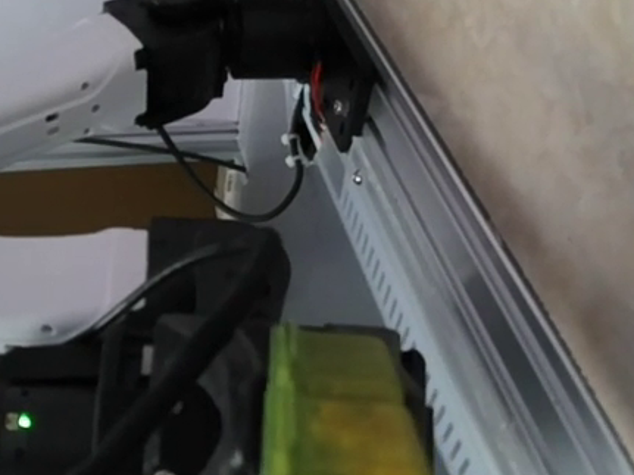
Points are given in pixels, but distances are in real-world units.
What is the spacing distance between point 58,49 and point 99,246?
0.157 meters

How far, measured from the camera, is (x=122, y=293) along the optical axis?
1.034ft

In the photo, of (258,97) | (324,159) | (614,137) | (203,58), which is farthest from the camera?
(258,97)

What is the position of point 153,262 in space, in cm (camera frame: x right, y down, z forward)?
(-7.1, 1.1, 32.4)

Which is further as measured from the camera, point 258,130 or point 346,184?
point 258,130

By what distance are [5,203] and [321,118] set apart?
1200mm

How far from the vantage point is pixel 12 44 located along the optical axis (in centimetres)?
70.7

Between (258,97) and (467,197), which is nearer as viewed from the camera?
(467,197)

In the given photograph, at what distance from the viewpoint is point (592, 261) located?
0.268 metres

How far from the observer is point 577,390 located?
0.917 feet

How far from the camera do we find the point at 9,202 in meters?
1.522

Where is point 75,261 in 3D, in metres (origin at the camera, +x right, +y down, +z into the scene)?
(-0.106, 0.011, 0.323)

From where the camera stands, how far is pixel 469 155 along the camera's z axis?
34.9cm

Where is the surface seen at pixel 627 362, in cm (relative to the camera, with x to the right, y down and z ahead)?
(11.0, 4.5, 25.2)

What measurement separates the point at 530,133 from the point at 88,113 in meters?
0.267

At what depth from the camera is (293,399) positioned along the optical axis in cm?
11.2

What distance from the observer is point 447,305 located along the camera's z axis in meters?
0.380

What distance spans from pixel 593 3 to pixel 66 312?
0.791ft

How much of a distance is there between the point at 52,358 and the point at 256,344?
6.40 inches

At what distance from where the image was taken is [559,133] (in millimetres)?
280

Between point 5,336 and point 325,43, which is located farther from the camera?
point 325,43

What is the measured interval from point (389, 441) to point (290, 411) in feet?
0.049

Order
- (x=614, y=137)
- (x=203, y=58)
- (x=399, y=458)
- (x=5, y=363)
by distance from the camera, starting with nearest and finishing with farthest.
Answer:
(x=399, y=458) < (x=614, y=137) < (x=5, y=363) < (x=203, y=58)
